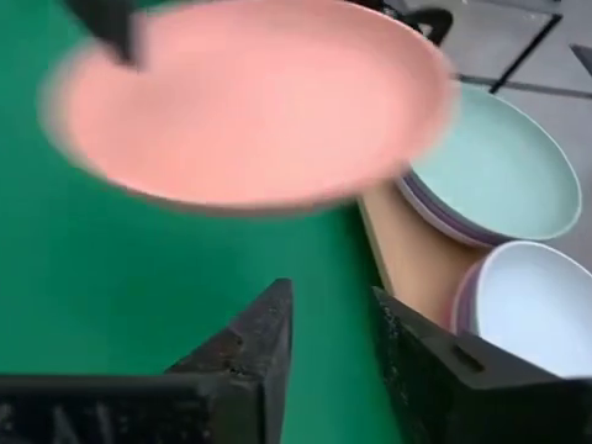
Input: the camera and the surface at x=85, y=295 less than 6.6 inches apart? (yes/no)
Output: no
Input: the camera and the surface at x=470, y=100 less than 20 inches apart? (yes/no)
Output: yes
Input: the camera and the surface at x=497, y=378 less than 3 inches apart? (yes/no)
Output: yes
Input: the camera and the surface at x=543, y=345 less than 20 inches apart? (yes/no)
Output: yes
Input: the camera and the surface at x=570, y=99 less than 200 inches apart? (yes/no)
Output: yes
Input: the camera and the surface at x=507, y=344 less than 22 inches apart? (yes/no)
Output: yes
